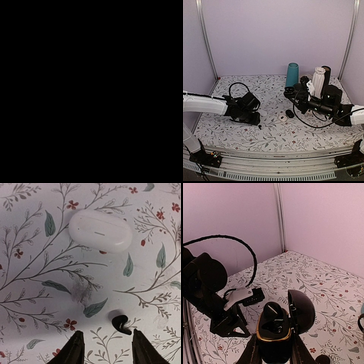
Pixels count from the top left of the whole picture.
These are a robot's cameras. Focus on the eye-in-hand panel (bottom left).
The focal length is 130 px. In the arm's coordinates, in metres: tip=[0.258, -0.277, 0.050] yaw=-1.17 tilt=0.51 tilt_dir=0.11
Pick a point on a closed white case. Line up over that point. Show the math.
Closed white case: at (100, 232)
Where the gripper would land: (102, 318)
Error right in the picture ~ -0.003 m
Error up in the picture ~ 0.089 m
Picture right, in the arm's axes = (cos(yaw), sin(yaw)) = (cos(-1.17), sin(-1.17)) = (0.390, -0.921)
Picture up, in the arm's axes = (-sin(yaw), cos(yaw)) = (0.921, 0.390)
Move = error right * picture right + error up * picture up = -0.003 * (0.390, -0.921) + 0.089 * (0.921, 0.390) = (0.081, 0.037) m
Target = tip + move = (0.258, -0.277) + (0.081, 0.037) = (0.339, -0.240) m
Length of the move = sqrt(0.081**2 + 0.037**2) = 0.089 m
Lined up to begin with (within 0.02 m)? 0.089 >= 0.02, so no
